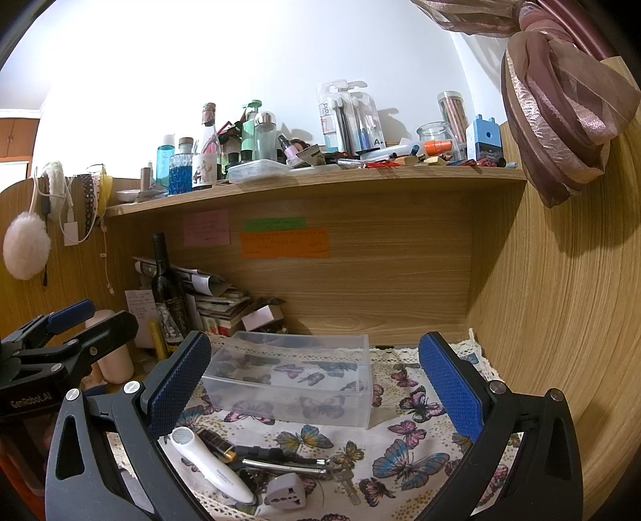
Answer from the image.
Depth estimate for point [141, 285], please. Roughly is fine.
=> 51 centimeters
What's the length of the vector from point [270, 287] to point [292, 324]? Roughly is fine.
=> 10 centimeters
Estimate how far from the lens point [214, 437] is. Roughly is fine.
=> 27 centimeters
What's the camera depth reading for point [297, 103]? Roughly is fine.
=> 48 centimeters
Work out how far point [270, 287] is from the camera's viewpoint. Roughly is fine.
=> 57 centimeters
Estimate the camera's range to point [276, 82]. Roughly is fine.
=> 47 centimeters
